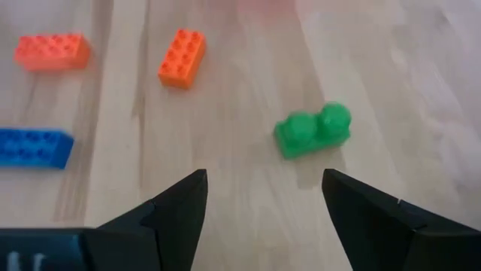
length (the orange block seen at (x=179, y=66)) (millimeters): 65
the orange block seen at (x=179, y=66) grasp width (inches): 1.4
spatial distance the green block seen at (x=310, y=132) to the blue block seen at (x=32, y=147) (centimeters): 23.7
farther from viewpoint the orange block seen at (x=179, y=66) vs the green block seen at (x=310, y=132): orange block
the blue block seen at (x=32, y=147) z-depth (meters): 0.207
